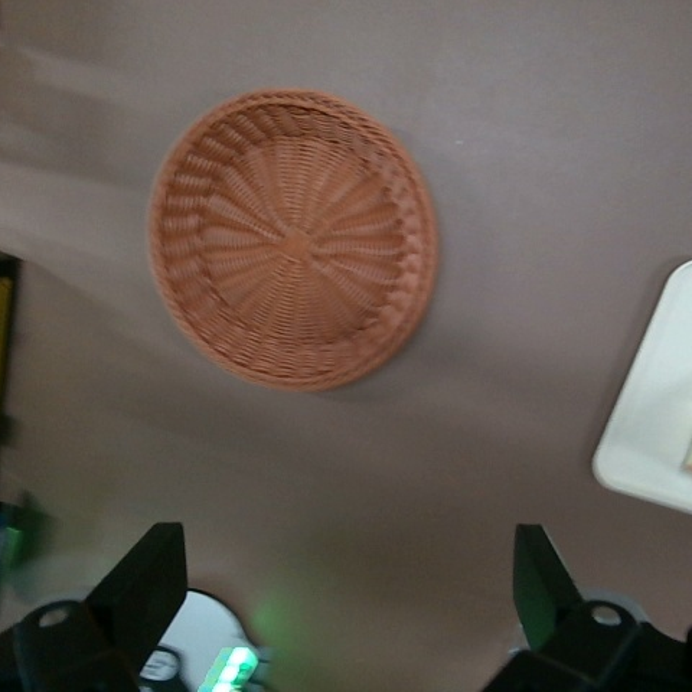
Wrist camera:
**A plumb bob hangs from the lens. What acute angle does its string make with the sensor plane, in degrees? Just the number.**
72

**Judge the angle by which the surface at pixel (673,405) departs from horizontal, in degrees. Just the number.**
0

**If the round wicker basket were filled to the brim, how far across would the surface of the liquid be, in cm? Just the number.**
28

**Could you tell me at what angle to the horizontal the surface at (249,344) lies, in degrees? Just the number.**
47

